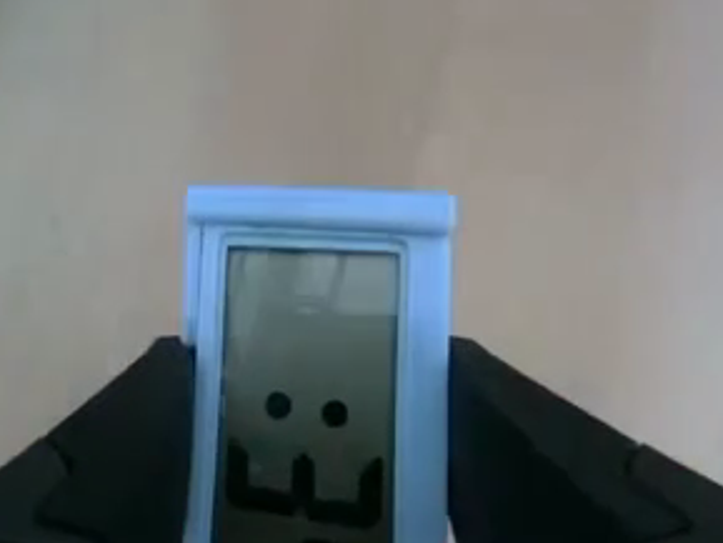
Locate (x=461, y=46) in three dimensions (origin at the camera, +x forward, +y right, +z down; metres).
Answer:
(0.180, 0.021, -0.049)

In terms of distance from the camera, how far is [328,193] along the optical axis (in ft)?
0.326

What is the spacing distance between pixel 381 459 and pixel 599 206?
4.16 inches

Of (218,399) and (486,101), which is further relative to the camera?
(486,101)

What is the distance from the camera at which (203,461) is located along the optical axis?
9.4 cm

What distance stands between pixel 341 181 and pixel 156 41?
1.86 inches

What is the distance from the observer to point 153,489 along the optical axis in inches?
2.93

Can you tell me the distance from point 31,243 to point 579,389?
0.367 ft

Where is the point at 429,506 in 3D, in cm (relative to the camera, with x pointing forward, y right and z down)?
(9.6, 0.7, 2.7)

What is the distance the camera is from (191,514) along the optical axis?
0.094 meters

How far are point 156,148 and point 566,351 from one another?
0.303ft

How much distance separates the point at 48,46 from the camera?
15.1 cm

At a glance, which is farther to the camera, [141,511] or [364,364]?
[364,364]

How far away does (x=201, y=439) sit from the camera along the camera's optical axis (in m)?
0.094

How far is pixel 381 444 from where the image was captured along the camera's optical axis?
96 millimetres

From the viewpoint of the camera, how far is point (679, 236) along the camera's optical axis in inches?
7.38

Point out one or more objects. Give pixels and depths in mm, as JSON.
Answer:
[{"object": "small display", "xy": [321, 429], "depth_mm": 96}]

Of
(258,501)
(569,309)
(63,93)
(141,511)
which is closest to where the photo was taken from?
(141,511)
